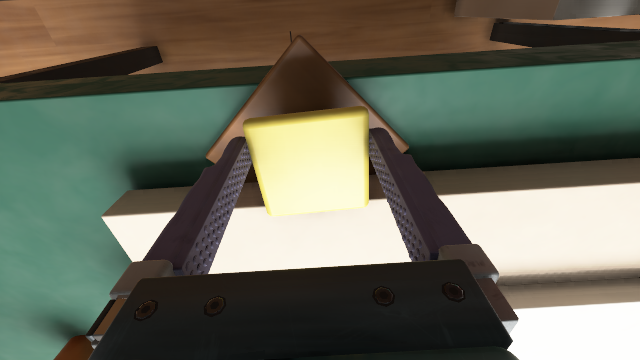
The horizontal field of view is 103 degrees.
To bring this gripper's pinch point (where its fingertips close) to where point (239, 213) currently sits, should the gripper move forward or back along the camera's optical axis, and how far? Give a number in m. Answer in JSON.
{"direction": "forward", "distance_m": 0.031}

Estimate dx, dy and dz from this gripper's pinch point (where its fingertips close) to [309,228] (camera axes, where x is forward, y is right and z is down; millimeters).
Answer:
(42, -2, 63)

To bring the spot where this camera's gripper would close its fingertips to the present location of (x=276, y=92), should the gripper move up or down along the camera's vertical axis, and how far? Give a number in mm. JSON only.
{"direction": "up", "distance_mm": 39}

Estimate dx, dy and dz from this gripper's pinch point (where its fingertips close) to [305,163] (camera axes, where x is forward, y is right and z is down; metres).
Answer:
(-0.002, -0.002, 0.013)

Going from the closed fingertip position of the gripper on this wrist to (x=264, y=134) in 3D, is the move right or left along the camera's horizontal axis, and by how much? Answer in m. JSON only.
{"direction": "left", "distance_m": 0.026}

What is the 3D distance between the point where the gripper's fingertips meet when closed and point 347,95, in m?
0.049

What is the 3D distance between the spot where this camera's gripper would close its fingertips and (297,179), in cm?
2.5

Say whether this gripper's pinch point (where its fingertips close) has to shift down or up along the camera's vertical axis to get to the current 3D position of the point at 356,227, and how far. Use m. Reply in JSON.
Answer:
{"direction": "down", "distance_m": 0.062}

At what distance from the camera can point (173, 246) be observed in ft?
0.279

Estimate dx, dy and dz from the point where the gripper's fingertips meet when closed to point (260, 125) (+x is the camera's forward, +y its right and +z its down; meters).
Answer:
(-0.017, -0.028, -0.008)

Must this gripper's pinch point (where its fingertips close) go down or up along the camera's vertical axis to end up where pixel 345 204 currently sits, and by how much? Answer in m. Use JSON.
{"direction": "down", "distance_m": 0.041}

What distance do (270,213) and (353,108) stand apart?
0.094 m

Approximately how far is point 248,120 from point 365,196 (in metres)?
0.092

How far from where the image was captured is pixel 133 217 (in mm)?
197

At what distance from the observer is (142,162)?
216mm

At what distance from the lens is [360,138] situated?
0.510ft

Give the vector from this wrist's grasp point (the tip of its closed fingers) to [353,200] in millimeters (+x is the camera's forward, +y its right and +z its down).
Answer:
(16, 31, 38)

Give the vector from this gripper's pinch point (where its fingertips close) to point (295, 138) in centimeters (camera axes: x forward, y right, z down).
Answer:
(-1.2, -0.8, -0.2)

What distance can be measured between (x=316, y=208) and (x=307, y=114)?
69 mm

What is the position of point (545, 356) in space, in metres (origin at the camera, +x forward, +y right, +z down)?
(0.296, 0.259, 0.203)
